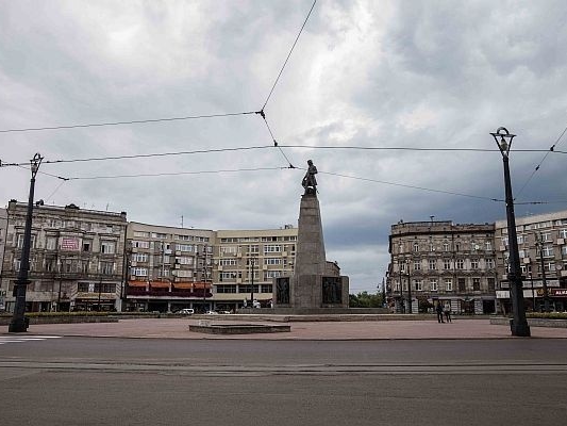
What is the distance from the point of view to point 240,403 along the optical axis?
22.2ft

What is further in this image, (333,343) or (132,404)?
(333,343)

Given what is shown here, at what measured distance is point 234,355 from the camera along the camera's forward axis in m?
12.8

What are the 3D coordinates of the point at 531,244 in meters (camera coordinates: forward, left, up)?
(70.73, -34.43, -4.37)

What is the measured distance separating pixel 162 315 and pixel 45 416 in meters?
41.2

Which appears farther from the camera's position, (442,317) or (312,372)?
(442,317)

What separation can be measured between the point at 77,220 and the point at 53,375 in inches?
2764

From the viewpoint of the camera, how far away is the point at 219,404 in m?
6.70

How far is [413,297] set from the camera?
250 feet

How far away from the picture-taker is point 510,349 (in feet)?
46.0

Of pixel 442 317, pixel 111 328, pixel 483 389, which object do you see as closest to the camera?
pixel 483 389

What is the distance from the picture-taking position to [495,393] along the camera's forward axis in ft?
24.3

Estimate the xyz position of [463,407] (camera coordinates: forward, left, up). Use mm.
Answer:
(6466, -2280, -2462)

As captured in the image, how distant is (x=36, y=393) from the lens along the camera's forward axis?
7459 millimetres

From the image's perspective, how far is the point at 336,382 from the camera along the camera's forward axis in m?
8.45

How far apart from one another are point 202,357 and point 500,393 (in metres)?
7.14

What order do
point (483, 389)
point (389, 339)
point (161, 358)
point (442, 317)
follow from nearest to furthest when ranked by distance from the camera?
point (483, 389), point (161, 358), point (389, 339), point (442, 317)

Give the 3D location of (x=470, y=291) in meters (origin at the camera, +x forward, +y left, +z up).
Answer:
(74.25, -27.27, -11.39)

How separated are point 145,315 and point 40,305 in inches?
1227

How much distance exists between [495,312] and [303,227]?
49482mm

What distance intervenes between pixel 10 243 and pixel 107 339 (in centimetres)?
5888

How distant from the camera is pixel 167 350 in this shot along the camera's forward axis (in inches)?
549

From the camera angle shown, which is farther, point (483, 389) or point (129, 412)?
point (483, 389)
